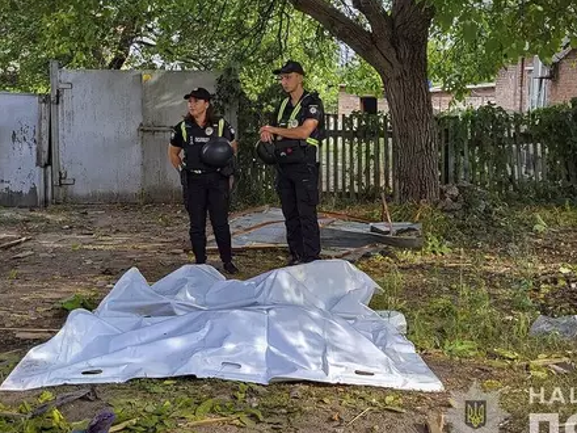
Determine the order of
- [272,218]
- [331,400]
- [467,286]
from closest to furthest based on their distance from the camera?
[331,400] → [467,286] → [272,218]

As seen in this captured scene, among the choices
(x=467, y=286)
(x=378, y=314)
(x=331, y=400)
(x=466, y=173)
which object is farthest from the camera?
(x=466, y=173)

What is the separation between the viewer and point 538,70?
1074 inches

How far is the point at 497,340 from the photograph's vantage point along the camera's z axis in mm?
5923

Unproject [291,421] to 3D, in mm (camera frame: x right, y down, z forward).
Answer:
(18, 1097, 4368)

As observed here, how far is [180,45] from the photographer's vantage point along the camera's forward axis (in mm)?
16080

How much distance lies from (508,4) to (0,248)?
6.37 m

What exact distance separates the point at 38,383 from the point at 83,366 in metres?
0.30

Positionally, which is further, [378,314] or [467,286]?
[467,286]

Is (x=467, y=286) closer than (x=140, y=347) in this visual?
No

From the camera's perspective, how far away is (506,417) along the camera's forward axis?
4.47 metres

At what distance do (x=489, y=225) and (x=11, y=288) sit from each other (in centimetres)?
610

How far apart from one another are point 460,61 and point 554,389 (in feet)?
35.8

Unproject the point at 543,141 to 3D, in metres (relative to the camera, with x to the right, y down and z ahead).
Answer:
(4.41, -1.30, 14.03)

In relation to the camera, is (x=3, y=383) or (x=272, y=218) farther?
(x=272, y=218)

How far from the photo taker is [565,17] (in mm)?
6526

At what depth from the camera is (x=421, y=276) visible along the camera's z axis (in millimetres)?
8280

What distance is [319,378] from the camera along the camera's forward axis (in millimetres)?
4869

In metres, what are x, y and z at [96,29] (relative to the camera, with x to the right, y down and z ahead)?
(-3.30, -3.21, 13.97)

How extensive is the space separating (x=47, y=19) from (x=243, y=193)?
4.15 metres

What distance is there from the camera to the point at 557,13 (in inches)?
250

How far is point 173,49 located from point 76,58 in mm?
1886

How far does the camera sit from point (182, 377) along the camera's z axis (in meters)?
4.99
